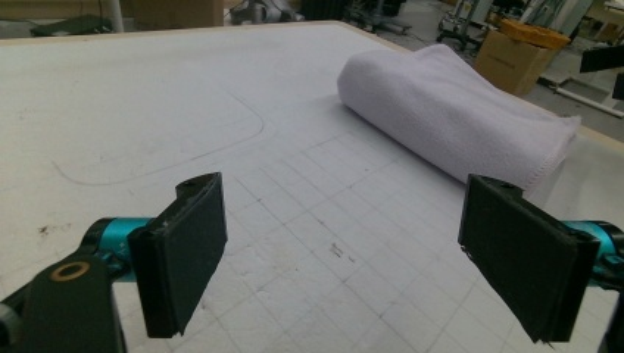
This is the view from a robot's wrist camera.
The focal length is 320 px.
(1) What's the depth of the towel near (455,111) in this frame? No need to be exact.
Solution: around 24 centimeters
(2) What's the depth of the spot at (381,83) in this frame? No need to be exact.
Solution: around 27 centimeters
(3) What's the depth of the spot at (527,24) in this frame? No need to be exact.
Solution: around 265 centimeters
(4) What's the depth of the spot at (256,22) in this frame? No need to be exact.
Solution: around 234 centimeters
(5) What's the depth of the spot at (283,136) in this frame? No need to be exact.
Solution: around 26 centimeters
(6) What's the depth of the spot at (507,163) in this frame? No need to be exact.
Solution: around 22 centimeters
